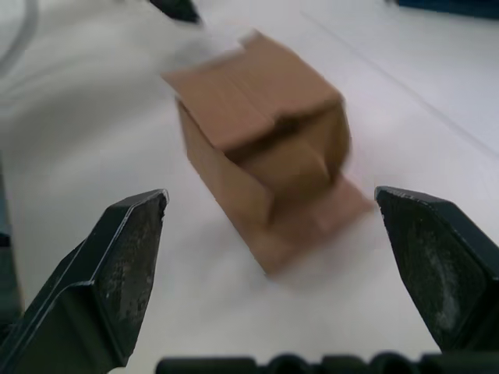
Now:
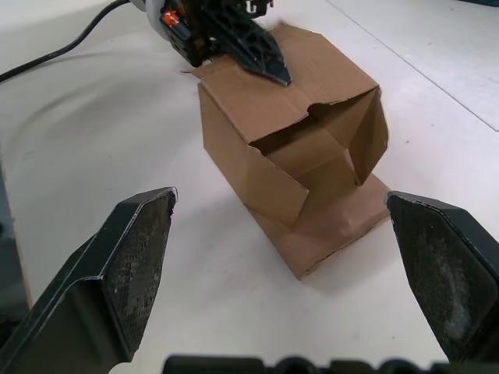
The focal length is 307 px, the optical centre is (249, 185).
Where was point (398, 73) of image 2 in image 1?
[376, 81]
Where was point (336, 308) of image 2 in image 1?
[301, 303]
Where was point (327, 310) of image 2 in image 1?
[292, 305]
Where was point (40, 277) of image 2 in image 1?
[31, 275]
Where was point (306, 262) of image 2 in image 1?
[275, 260]
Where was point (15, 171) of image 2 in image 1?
[14, 181]
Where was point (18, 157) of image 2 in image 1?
[18, 167]
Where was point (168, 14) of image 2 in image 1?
moved
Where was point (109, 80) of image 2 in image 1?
[103, 96]
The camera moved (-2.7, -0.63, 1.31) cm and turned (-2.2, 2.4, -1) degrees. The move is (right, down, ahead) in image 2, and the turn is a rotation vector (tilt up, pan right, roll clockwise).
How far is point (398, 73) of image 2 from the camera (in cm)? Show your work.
Match in image 1: (376, 81)
Lens distortion: small
Corrected for the turn = (376, 81) rotated by (2.2, -2.4, 1) degrees = (365, 72)
Parallax in x = 365 - 398 = -33 px
Pixels from centre = 365 - 249 = 116 px
Depth = (focal length * move right - pixels from centre * move ahead) / parallax = (307 * (-2.7) - 116 * 1.31) / (-33) = (-828.9 - 151.96) / (-33) = -980.86 / (-33) = 29.7 cm
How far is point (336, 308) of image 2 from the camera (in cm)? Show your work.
Match in image 1: (301, 303)
Lens distortion: small
Corrected for the turn = (301, 303) rotated by (2.2, -2.4, 1) degrees = (285, 290)
Parallax in x = 285 - 336 = -51 px
Pixels from centre = 285 - 249 = 36 px
Depth = (focal length * move right - pixels from centre * move ahead) / parallax = (307 * (-2.7) - 36 * 1.31) / (-51) = (-828.9 - 47.16) / (-51) = -876.06 / (-51) = 17.2 cm
